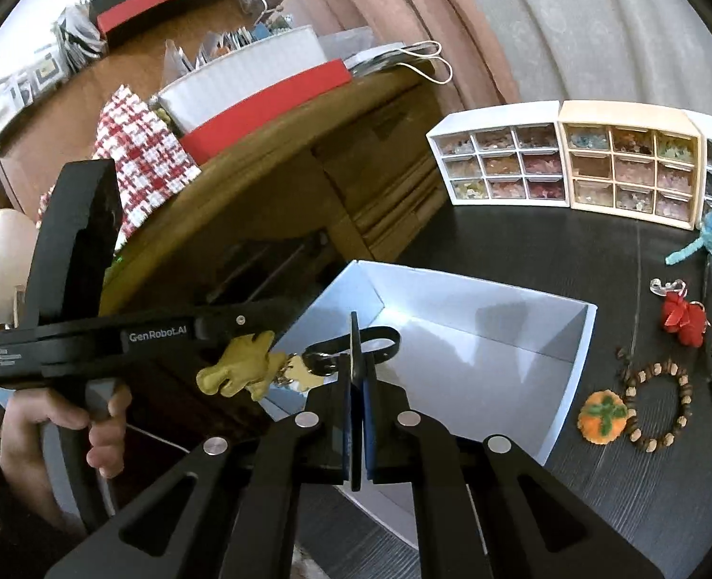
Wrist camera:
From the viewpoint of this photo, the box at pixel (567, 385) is 11cm away.
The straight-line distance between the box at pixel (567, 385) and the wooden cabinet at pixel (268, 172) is 30cm.
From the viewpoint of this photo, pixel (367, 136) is 45cm away.
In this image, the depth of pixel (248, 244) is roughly 38cm.
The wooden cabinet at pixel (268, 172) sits 27cm from the camera.
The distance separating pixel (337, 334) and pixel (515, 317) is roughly 17cm.
